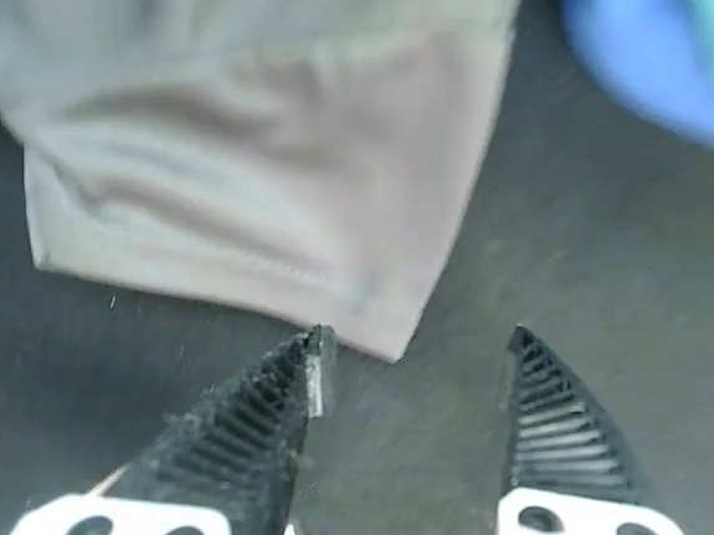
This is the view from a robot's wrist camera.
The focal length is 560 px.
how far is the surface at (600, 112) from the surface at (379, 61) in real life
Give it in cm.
7.1
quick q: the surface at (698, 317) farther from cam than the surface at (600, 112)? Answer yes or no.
yes
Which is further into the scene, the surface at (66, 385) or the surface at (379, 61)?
surface at (66, 385)
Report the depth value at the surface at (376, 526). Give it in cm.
23.6
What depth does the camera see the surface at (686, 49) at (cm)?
15.5
